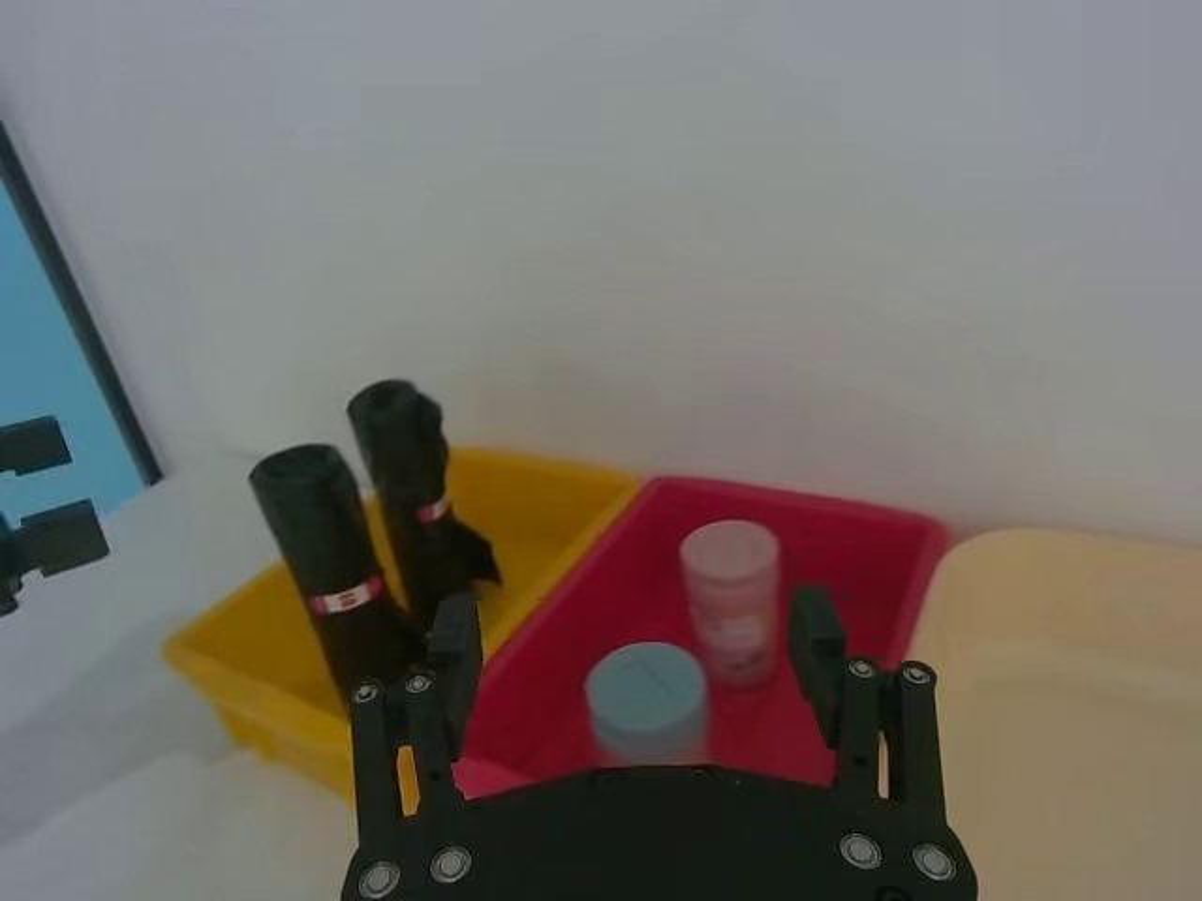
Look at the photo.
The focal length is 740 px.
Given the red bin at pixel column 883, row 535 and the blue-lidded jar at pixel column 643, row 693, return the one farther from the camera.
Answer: the red bin
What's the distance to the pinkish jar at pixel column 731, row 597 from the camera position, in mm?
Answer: 370mm
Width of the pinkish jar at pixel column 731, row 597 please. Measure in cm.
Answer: 4.8cm
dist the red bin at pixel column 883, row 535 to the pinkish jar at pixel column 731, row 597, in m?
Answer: 0.107m
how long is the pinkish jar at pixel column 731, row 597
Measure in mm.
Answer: 88mm
